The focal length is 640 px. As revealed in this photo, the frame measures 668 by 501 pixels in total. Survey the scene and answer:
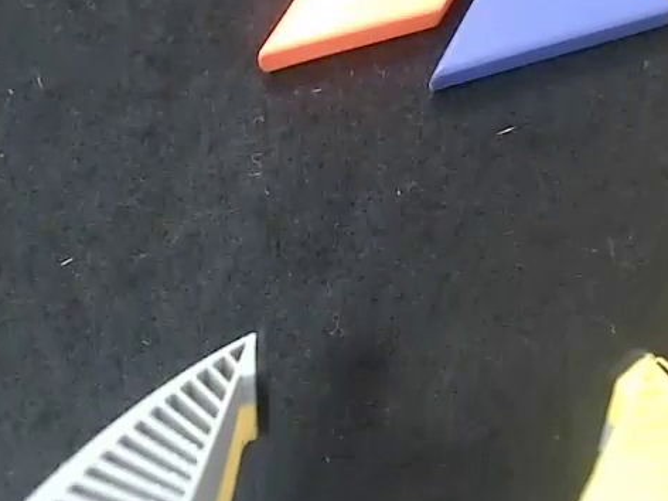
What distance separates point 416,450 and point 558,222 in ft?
0.21

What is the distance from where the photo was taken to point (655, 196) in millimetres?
162

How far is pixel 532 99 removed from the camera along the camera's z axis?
0.554 feet

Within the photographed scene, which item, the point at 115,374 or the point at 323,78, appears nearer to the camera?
the point at 115,374

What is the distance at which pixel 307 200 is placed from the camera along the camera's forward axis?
0.16 metres

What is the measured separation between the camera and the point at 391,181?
162 millimetres

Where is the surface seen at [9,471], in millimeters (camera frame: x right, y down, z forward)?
(-74, 50, 143)

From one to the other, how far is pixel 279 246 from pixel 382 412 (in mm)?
46

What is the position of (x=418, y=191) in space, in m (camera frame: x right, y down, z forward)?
(0.021, -0.015, 0.162)

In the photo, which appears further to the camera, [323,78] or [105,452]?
[323,78]

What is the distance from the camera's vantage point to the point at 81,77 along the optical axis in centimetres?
16.9

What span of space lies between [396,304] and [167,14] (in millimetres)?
100

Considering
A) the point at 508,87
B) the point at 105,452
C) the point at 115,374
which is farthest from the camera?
the point at 508,87

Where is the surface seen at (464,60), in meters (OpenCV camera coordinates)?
(0.033, -0.048, 0.164)

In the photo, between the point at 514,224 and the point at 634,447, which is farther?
the point at 514,224

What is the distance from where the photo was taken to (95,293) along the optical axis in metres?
0.15

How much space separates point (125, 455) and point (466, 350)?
3.35 inches

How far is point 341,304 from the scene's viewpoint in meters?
0.15

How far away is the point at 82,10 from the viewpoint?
17.5 centimetres

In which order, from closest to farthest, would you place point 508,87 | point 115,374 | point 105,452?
point 105,452, point 115,374, point 508,87

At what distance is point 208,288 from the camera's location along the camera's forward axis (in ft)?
0.51

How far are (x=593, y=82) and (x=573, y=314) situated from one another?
61 millimetres

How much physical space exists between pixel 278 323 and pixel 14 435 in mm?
66
